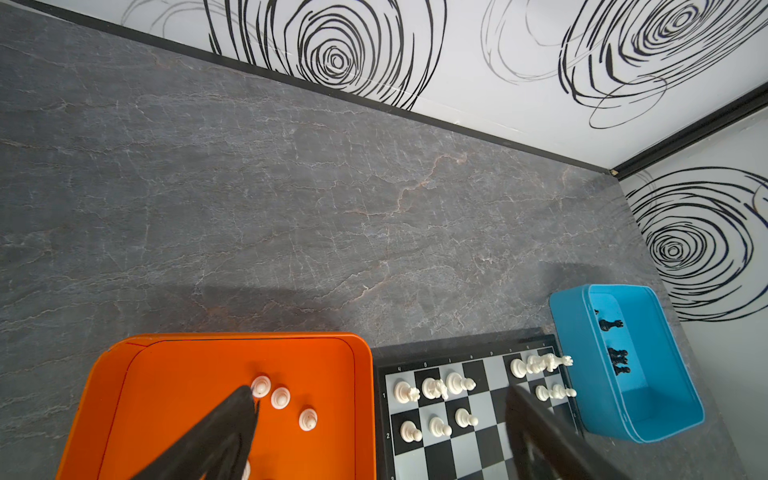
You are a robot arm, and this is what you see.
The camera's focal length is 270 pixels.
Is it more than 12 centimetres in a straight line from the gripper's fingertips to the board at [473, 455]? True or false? true
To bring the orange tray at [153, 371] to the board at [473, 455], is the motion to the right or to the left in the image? right
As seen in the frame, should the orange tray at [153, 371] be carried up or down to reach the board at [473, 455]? down
